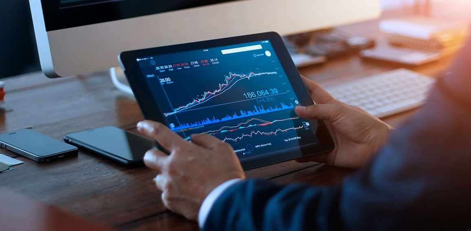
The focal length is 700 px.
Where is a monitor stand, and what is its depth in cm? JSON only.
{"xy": [120, 80], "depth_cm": 133.9}
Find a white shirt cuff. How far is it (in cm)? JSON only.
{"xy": [213, 200], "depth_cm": 80.1}
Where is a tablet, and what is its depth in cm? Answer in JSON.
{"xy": [229, 96], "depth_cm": 96.6}
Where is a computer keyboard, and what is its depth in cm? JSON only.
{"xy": [385, 92], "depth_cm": 123.5}
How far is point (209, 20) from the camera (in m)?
1.223
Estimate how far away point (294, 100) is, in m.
0.984
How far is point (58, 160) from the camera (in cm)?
100.2
